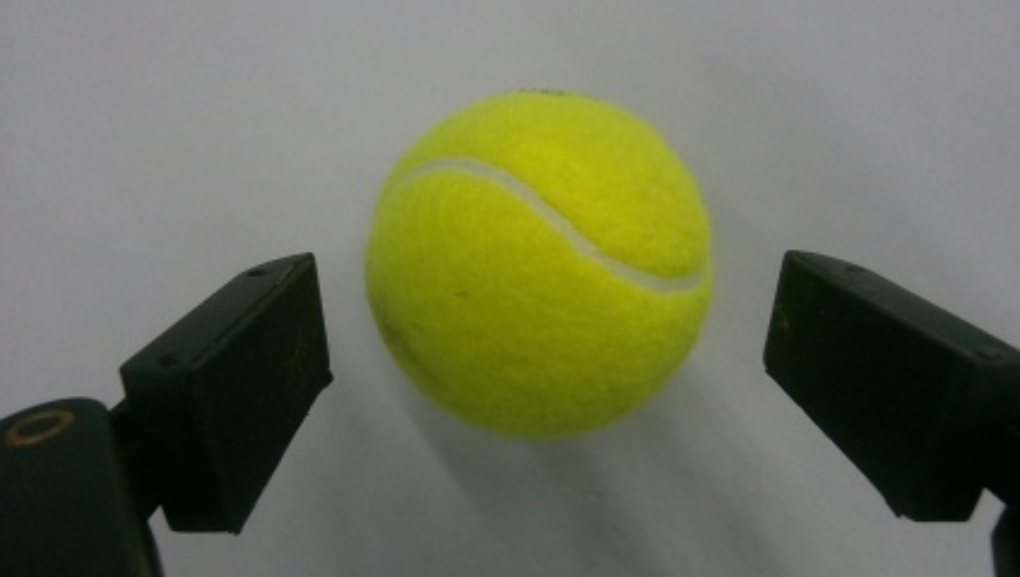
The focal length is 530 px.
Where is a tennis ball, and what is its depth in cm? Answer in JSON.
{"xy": [540, 260], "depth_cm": 7.5}
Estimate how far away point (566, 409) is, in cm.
8.3
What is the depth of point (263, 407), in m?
0.076
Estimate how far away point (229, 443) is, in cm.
6.7
